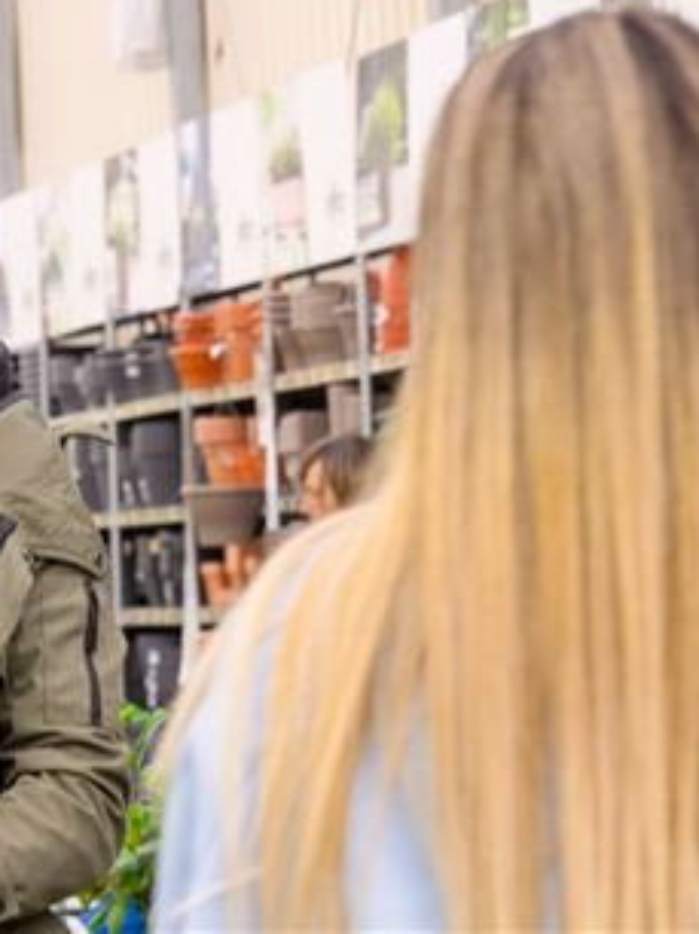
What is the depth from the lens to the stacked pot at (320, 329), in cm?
992.2
